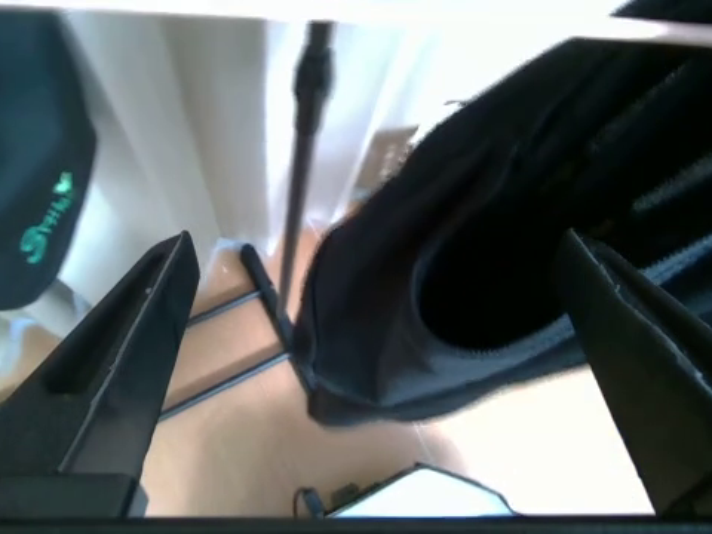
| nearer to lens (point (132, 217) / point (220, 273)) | point (132, 217) |
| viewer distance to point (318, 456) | 1066 millimetres |
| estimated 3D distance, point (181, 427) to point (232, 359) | 182 millimetres |
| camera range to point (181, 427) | 1034 millimetres |
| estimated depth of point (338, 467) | 1064 millimetres |
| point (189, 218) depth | 882 millimetres |
